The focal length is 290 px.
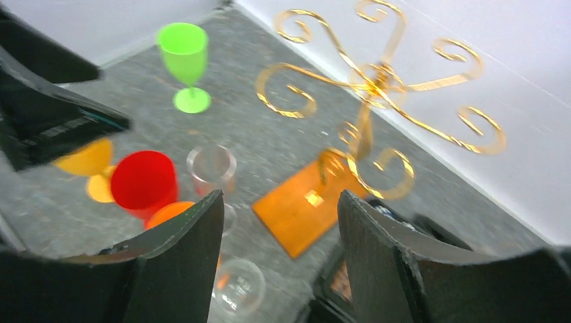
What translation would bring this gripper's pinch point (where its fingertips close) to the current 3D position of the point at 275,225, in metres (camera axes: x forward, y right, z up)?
(0.372, -0.013, -0.097)

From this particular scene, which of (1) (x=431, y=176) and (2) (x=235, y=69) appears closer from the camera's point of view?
(1) (x=431, y=176)

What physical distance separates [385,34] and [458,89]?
19.1 centimetres

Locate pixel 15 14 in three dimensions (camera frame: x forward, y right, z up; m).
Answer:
(0.547, -0.505, 0.279)

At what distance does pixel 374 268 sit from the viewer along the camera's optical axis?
9.0 centimetres

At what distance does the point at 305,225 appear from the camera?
20.87 inches

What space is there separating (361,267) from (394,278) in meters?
0.03

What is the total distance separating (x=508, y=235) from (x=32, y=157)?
0.78 metres

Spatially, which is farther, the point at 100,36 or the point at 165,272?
the point at 100,36

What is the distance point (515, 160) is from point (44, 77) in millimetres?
773

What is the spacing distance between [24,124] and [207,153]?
0.620 feet

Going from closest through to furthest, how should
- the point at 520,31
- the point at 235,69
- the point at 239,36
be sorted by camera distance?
the point at 520,31 → the point at 235,69 → the point at 239,36

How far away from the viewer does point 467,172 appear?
2.203 feet

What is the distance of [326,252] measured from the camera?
0.53 m

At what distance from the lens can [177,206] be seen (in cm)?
36.6

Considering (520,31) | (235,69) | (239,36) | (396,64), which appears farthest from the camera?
(239,36)

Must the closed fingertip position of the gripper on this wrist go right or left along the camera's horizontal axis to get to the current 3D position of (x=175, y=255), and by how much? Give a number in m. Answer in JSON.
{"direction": "left", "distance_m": 0.029}

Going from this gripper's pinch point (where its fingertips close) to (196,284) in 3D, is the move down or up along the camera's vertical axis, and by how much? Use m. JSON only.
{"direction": "down", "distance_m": 0.026}

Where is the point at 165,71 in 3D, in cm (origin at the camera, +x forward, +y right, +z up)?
(68.6, -28.1, 21.5)

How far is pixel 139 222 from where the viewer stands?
1.664 feet

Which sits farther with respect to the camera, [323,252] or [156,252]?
[323,252]

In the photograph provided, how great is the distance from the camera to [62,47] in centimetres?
26.8

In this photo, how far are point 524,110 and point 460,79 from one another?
122 mm

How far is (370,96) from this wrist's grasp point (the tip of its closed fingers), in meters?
0.20

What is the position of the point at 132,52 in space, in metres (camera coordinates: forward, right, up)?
(0.707, -0.371, 0.268)

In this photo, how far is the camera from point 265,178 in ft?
1.93

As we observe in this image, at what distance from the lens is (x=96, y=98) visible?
619 millimetres
